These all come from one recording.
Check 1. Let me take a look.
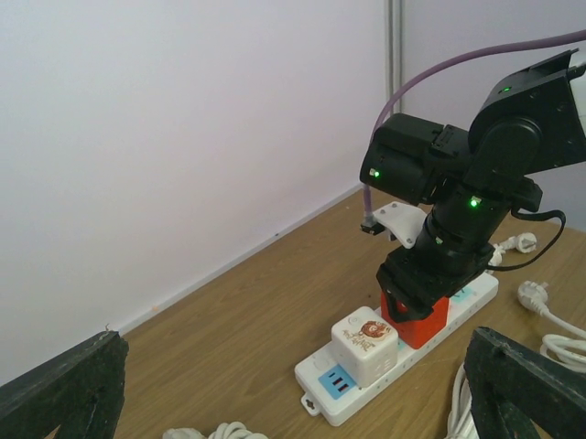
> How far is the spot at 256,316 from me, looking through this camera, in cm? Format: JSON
{"value_cm": 55}
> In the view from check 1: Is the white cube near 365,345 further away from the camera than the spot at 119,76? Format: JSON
{"value": false}
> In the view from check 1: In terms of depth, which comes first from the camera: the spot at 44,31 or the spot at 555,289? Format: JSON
{"value": "spot at 44,31"}
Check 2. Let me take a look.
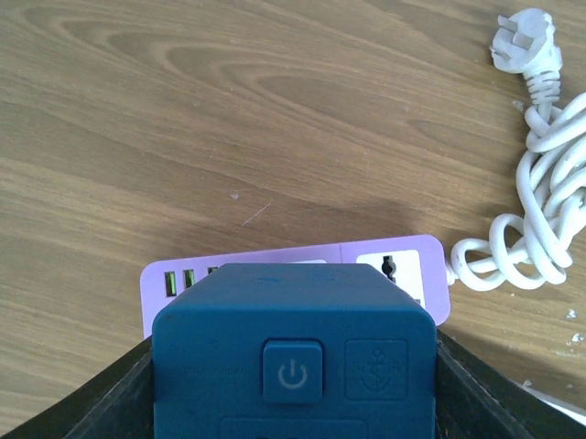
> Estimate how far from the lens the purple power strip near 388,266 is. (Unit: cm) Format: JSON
{"value_cm": 19}
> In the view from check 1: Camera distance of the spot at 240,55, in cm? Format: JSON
{"value_cm": 56}
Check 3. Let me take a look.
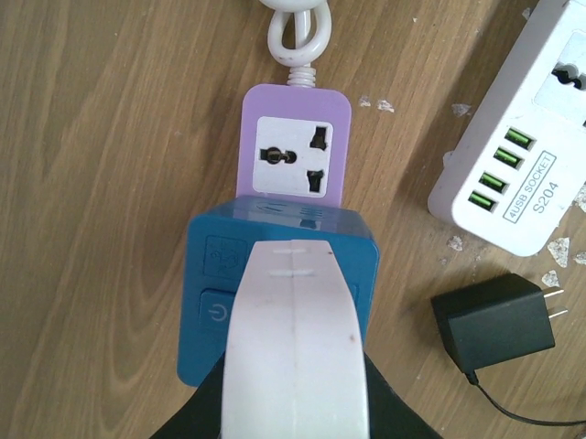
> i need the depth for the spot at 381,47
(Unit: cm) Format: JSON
{"value_cm": 18}
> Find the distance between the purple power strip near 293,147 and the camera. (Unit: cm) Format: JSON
{"value_cm": 16}
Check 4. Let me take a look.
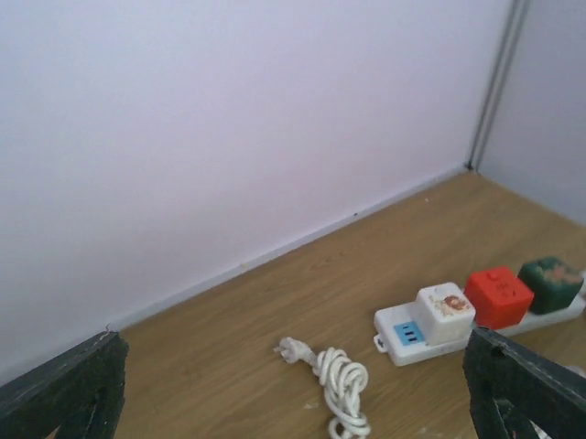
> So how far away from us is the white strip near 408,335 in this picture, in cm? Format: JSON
{"value_cm": 49}
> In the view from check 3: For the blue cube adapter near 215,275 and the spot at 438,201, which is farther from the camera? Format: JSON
{"value": "spot at 438,201"}
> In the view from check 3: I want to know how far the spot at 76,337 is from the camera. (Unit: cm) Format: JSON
{"value_cm": 21}
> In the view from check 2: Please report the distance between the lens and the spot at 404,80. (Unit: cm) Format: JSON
{"value_cm": 23}
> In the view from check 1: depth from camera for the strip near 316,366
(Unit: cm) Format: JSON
{"value_cm": 43}
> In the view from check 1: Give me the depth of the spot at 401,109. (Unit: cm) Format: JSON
{"value_cm": 83}
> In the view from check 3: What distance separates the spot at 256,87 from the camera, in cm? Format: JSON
{"value_cm": 16}
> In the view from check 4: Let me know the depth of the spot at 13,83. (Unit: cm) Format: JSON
{"value_cm": 35}
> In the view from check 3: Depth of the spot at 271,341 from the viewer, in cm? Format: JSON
{"value_cm": 6}
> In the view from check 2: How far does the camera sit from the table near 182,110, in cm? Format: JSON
{"value_cm": 22}
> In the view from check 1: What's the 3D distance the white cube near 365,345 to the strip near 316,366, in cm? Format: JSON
{"value_cm": 8}
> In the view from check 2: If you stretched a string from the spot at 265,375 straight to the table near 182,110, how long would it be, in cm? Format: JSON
{"value_cm": 19}
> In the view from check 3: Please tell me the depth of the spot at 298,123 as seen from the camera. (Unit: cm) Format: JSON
{"value_cm": 16}
